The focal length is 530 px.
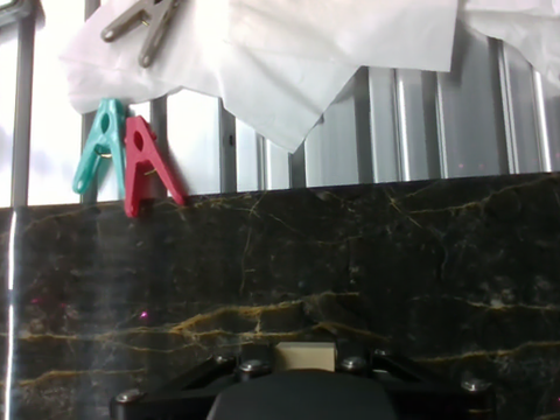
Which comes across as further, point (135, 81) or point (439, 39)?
point (135, 81)

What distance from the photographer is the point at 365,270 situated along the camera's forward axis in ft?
0.956

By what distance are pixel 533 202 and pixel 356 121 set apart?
110mm

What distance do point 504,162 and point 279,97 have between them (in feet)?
0.443

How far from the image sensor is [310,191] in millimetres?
300

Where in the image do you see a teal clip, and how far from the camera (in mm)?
(99, 147), 305 mm

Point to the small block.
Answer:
(306, 352)

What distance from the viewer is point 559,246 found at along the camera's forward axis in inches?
11.22

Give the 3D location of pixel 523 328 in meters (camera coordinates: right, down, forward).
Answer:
(0.132, 0.064, 0.280)

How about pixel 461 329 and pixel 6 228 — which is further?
pixel 6 228

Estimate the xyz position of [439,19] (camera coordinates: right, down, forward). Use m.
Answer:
(0.091, -0.109, 0.296)

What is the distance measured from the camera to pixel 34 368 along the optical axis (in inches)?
11.72

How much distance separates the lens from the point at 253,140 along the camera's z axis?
0.308 metres

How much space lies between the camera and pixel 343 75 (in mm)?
303

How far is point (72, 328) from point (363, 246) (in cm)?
16.6

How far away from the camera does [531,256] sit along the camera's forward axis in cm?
28.5

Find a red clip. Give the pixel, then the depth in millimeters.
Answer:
[146, 166], 303 millimeters

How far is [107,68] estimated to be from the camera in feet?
1.044

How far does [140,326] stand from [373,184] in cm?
15.2
